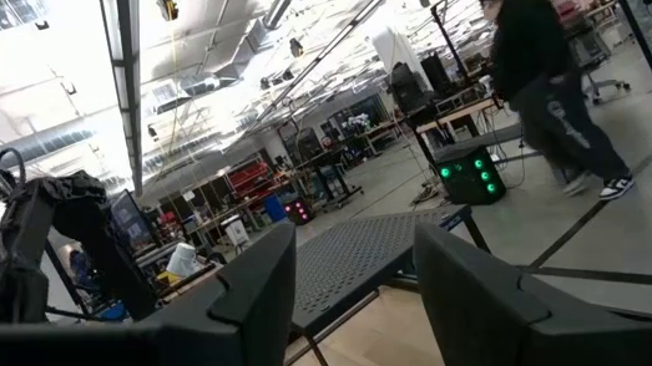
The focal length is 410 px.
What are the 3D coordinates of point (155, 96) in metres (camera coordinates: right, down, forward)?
(-1.998, -1.014, 4.683)

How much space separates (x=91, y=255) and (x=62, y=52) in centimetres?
333.7

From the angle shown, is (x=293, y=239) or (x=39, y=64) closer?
(x=293, y=239)

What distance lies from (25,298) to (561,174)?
3.503 m

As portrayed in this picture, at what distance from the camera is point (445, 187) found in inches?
145.31

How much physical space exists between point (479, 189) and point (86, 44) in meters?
3.472

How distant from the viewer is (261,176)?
490.5 cm

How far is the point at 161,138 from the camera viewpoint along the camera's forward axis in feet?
15.560

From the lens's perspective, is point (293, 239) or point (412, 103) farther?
point (412, 103)

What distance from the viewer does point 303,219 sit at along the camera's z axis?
4948 mm

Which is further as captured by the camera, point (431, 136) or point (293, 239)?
point (431, 136)

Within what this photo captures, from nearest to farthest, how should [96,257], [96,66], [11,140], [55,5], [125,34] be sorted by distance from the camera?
[96,257]
[55,5]
[125,34]
[96,66]
[11,140]

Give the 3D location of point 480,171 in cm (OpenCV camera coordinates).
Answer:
(130.1, -10.1, 341.9)

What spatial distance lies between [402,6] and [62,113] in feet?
12.579

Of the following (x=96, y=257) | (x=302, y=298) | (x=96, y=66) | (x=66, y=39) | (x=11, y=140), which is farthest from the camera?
(x=11, y=140)

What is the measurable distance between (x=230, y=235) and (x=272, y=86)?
1834 millimetres

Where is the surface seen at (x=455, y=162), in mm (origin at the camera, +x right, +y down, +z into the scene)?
(1115, -179, 3492)

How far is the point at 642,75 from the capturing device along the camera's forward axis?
174.55 inches

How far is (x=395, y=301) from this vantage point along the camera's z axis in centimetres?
68.5

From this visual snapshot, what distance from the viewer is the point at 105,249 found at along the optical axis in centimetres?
60.9

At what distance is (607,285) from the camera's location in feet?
5.863

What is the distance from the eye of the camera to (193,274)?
6.740 ft

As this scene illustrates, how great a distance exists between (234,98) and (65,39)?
6.530 ft
